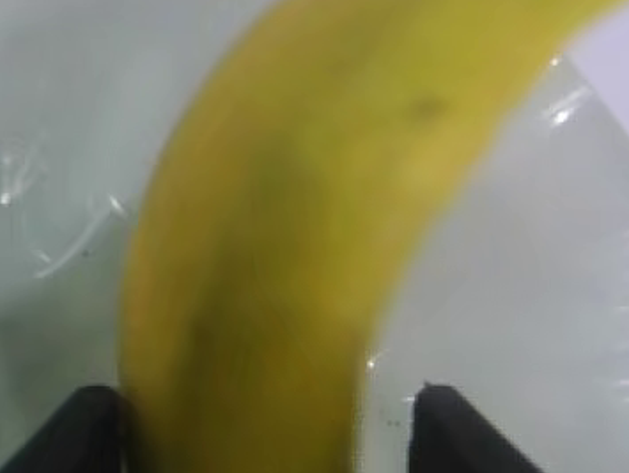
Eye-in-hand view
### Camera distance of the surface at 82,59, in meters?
Its depth is about 0.143 meters.

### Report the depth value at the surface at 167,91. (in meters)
It's 0.148 meters away.

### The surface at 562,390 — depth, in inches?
Depth: 8.0 inches.

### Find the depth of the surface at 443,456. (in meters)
I'd say 0.104 meters.

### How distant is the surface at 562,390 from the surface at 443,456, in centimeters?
I'd say 10.8 centimeters.

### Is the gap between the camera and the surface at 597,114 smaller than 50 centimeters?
yep

